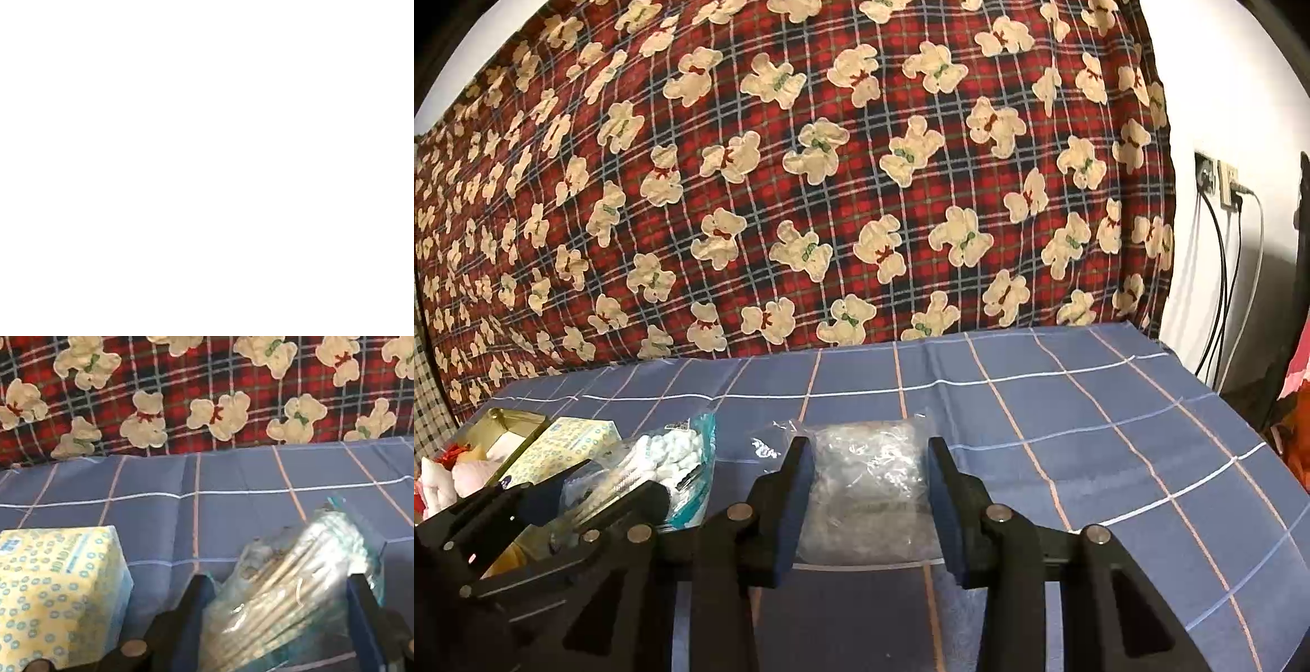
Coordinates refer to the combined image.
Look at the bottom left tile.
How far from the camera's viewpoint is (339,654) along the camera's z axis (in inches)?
6.43

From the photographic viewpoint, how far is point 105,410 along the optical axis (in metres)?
0.37

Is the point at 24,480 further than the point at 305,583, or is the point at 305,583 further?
the point at 24,480

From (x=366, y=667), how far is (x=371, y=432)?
15.88 inches

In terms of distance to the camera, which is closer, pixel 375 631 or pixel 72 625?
pixel 375 631

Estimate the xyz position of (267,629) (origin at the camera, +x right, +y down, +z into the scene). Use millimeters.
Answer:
(18, 41, 103)

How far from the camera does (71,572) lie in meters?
0.16

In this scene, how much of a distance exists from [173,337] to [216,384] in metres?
0.08

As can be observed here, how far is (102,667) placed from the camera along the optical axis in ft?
0.24

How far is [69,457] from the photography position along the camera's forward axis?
407 millimetres

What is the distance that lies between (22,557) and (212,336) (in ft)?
0.93

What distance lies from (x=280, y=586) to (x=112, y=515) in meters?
0.23

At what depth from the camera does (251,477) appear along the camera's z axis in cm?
34.1

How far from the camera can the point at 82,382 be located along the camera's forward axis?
1.140 feet

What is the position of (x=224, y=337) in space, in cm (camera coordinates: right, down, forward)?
(1.3, -17.9, 33.5)

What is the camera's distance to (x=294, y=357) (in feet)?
1.17

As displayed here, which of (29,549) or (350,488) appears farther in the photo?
(350,488)
